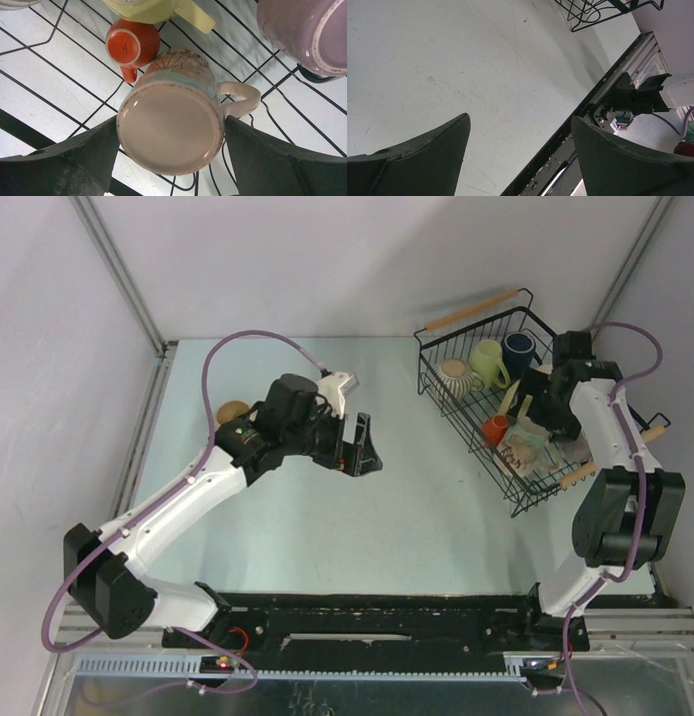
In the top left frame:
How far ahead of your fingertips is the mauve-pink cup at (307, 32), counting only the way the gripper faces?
3.4 cm
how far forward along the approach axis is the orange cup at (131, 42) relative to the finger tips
8.2 cm
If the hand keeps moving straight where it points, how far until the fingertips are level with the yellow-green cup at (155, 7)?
5.2 cm
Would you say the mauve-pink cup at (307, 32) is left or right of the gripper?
right
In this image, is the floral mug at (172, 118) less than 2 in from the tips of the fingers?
yes
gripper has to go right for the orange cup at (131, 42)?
no
